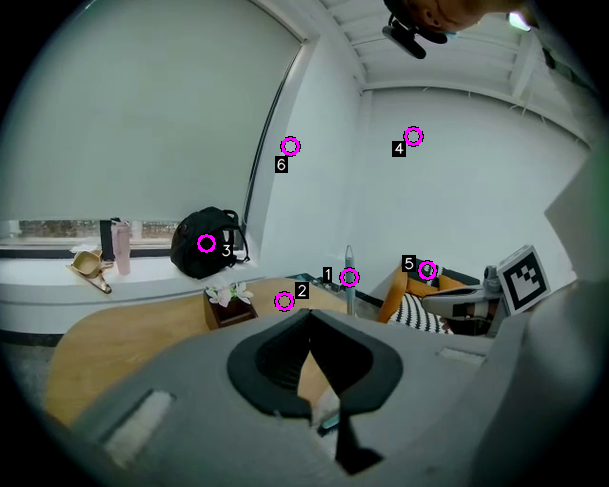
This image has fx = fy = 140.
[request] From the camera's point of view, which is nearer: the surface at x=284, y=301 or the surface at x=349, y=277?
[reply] The surface at x=349, y=277, by the look of it.
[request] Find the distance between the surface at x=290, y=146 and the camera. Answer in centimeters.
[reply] Its depth is about 86.9 centimetres.
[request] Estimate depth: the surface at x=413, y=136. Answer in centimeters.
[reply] It's about 113.2 centimetres away.
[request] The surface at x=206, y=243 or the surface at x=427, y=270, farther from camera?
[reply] The surface at x=427, y=270, I'd say.
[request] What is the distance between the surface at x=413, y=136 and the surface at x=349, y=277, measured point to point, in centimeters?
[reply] Roughly 180.8 centimetres in a straight line.
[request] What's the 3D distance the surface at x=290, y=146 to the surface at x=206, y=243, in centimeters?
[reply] Roughly 79.4 centimetres in a straight line.
